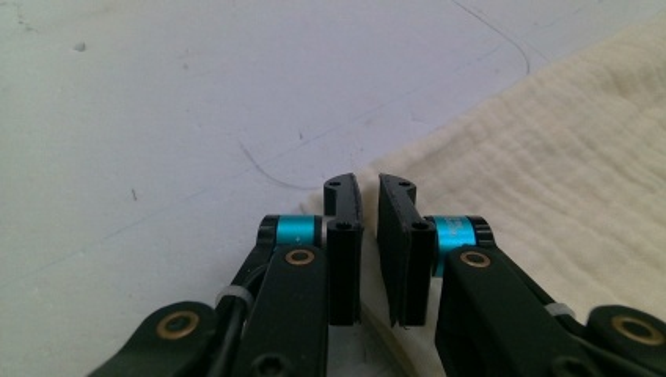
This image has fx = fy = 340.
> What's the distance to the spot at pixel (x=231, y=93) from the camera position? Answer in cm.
15.3
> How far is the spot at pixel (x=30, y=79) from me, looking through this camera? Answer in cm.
15.8
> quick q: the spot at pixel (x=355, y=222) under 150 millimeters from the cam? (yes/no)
Yes.
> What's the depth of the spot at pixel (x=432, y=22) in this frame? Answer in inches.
7.2
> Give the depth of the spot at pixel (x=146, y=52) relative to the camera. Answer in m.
0.168
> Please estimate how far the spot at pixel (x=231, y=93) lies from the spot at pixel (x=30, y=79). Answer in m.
0.096
